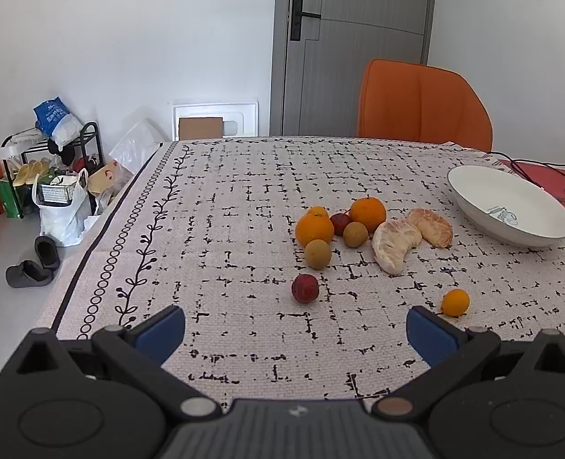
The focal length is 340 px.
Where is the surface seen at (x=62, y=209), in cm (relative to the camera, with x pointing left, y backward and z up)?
(110.8, -142.4, 9.9)

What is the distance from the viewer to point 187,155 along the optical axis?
1.776 feet

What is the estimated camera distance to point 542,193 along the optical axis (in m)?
0.417

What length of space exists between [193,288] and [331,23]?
1.719 metres

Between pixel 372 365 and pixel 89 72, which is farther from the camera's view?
pixel 89 72

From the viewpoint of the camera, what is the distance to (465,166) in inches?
18.37

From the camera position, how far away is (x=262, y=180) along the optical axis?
46.7cm

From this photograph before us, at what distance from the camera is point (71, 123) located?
1.537 meters

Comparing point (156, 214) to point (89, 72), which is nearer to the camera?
point (156, 214)

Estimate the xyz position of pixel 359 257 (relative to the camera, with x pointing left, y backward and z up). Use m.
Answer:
(-0.077, -0.333, -0.029)

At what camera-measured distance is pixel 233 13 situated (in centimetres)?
146.1

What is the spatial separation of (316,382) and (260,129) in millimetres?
1746

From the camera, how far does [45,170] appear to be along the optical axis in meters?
1.549

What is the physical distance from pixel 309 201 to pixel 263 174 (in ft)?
0.330

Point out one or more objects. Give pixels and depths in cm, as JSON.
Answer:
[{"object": "shoe rack", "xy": [52, 171], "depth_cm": 151.5}, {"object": "patterned tablecloth", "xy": [233, 243], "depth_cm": 34.2}, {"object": "orange chair", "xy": [422, 104], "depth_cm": 90.7}, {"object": "red plum", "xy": [305, 287], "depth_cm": 26.9}, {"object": "small kumquat", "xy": [455, 302], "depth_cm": 25.7}, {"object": "empty white plate", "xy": [509, 205], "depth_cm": 43.4}]

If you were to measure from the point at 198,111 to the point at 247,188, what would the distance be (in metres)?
1.455

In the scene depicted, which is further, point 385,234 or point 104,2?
point 104,2

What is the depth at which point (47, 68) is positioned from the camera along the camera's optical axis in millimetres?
1435
